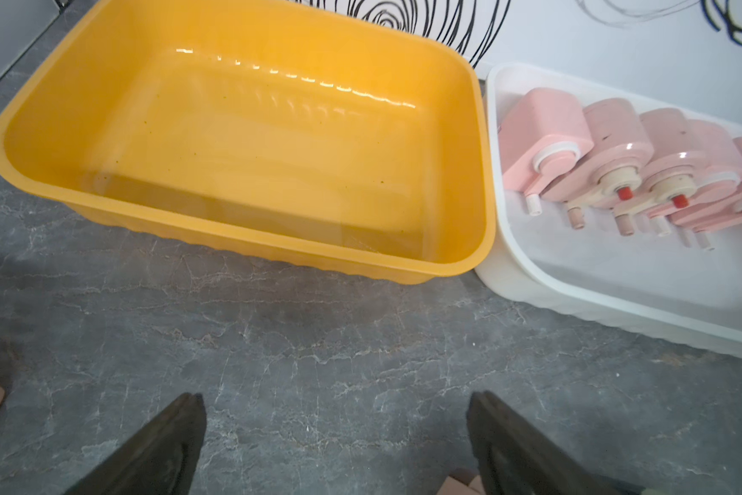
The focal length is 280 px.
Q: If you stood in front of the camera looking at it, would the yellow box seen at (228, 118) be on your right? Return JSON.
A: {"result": "yes"}
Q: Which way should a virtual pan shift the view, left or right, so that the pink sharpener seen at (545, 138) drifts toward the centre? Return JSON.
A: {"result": "right"}
